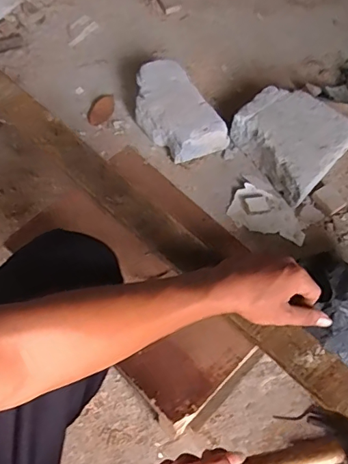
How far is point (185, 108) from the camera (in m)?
0.876
